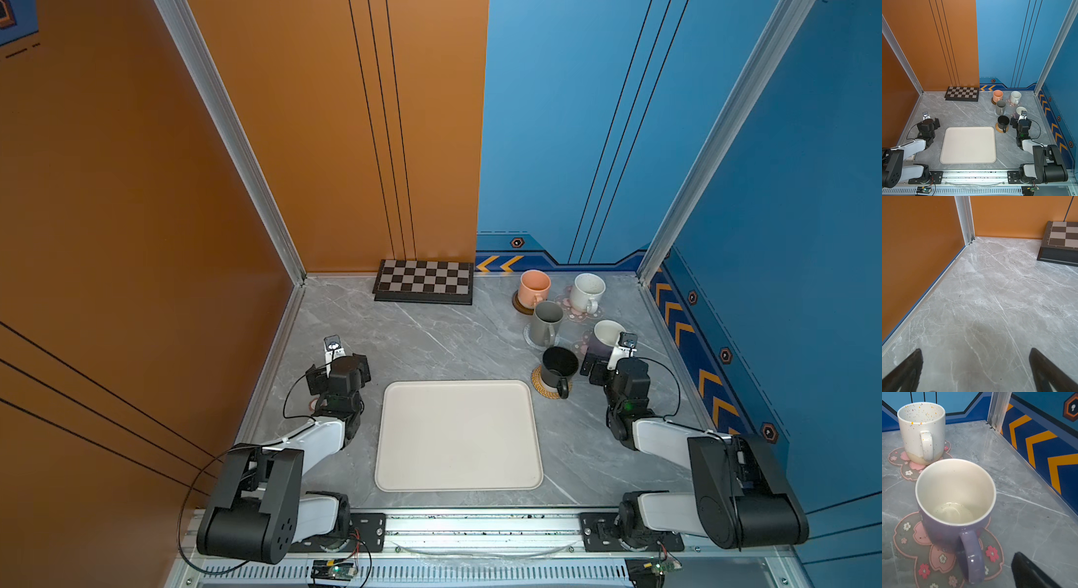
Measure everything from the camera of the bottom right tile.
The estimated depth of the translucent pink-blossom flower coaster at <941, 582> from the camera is 0.17 m.
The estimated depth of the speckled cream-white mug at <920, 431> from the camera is 0.22 m.
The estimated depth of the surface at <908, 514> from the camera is 0.22 m.
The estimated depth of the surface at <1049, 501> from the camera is 0.29 m.
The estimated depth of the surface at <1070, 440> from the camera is 0.33 m.
